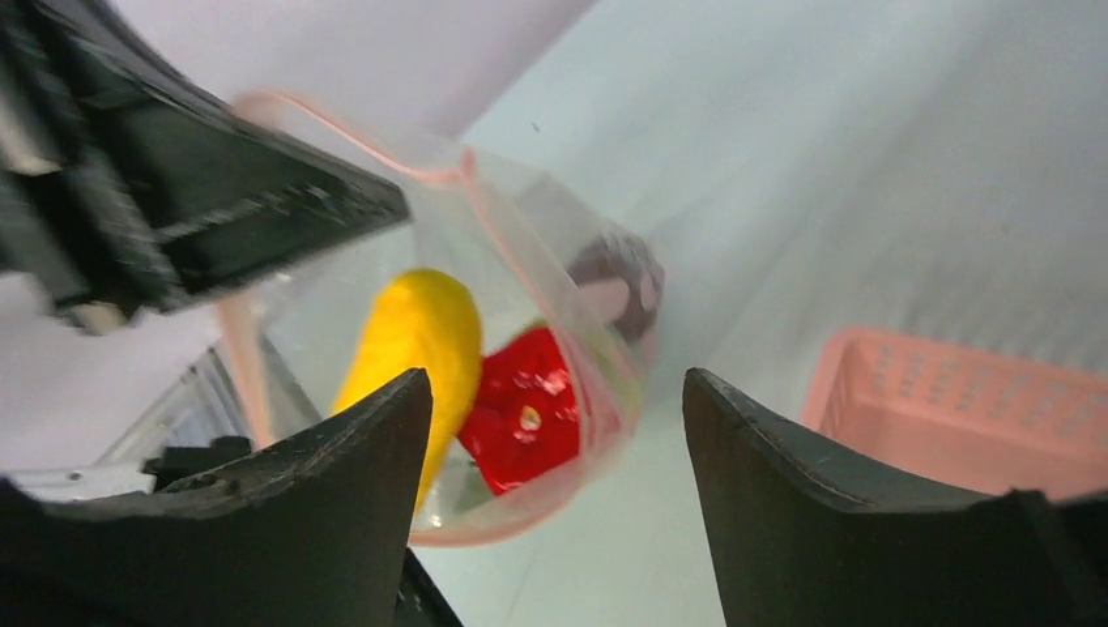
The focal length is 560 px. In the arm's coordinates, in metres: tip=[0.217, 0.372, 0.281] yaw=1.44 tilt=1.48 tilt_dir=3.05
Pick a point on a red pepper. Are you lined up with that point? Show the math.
Red pepper: at (520, 430)
Spot straight below the gripper: (726, 554)
Error right in the image: about -0.048 m
Error up in the image: about 0.021 m
Image right, in the arm's axes = (cos(yaw), sin(yaw)) = (cos(1.44), sin(1.44)) = (0.130, 0.991)
Image up, in the arm's axes = (-sin(yaw), cos(yaw)) = (-0.991, 0.130)
Move = error right * image right + error up * image up = -0.048 * (0.130, 0.991) + 0.021 * (-0.991, 0.130) = (-0.027, -0.045) m
Target = tip + move = (0.217, 0.372) + (-0.027, -0.045) = (0.190, 0.327) m
Distance to move = sqrt((-0.027)^2 + (-0.045)^2) = 0.052 m
Lined up (within 0.02 m)? 0.052 >= 0.02, so no
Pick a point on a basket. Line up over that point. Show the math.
Basket: at (987, 421)
Spot straight below the gripper: (726, 554)
Error right in the image: about 0.159 m
Error up in the image: about 0.056 m
Image right, in the arm's axes = (cos(yaw), sin(yaw)) = (cos(1.44), sin(1.44)) = (0.130, 0.991)
Image up, in the arm's axes = (-sin(yaw), cos(yaw)) = (-0.991, 0.130)
Move = error right * image right + error up * image up = 0.159 * (0.130, 0.991) + 0.056 * (-0.991, 0.130) = (-0.035, 0.165) m
Target = tip + move = (0.217, 0.372) + (-0.035, 0.165) = (0.182, 0.537) m
Distance to move = sqrt((-0.035)^2 + 0.165^2) = 0.169 m
Lined up to begin with (within 0.02 m)? 0.169 >= 0.02, so no
